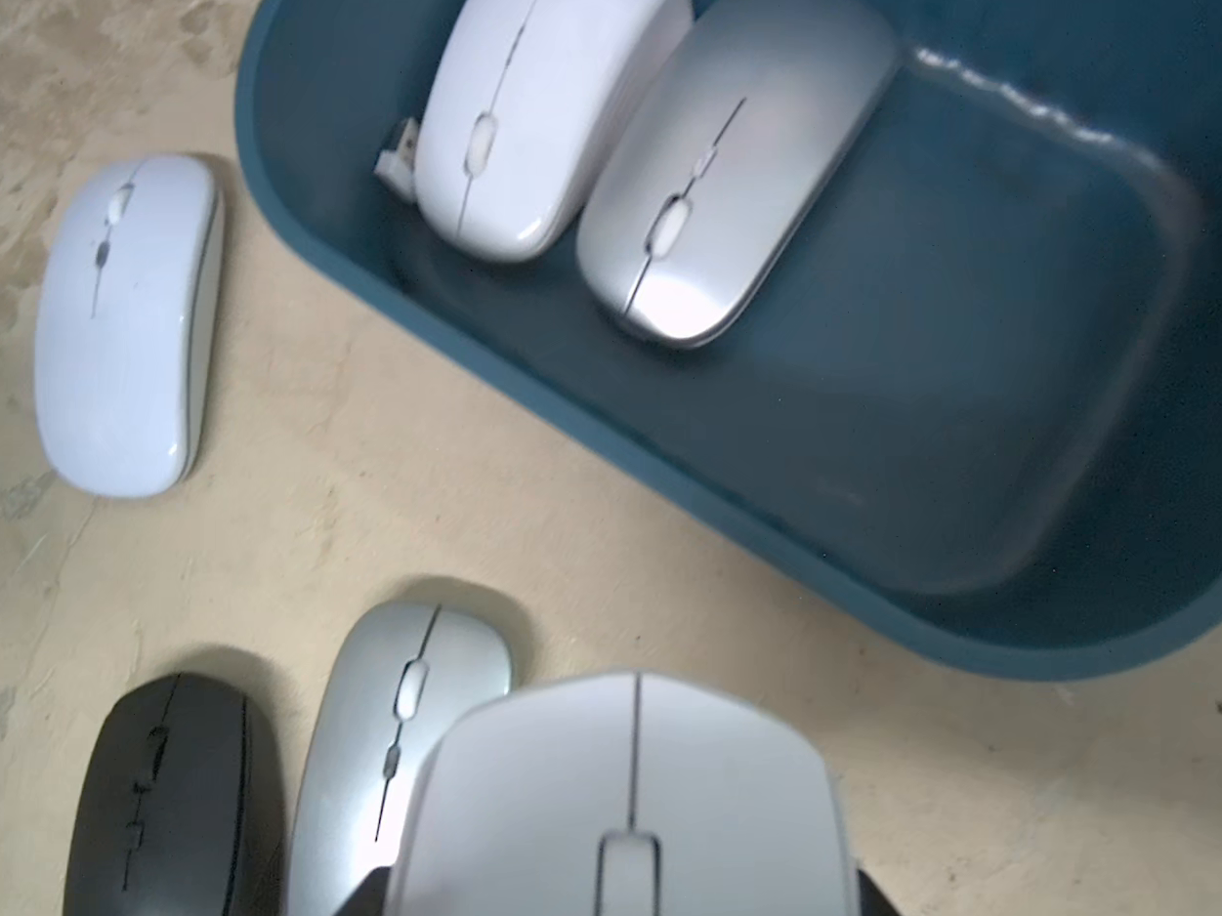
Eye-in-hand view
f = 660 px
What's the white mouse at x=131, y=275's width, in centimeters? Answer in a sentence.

The span of the white mouse at x=131, y=275 from edge to edge is 5.6 cm.

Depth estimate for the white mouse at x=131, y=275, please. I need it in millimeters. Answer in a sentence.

From the lens, the white mouse at x=131, y=275 is about 211 mm away.

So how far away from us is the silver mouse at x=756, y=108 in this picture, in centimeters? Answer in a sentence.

From the lens, the silver mouse at x=756, y=108 is about 18.3 cm away.

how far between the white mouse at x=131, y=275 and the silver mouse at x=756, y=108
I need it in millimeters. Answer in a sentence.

The distance separating the white mouse at x=131, y=275 and the silver mouse at x=756, y=108 is roughly 199 mm.

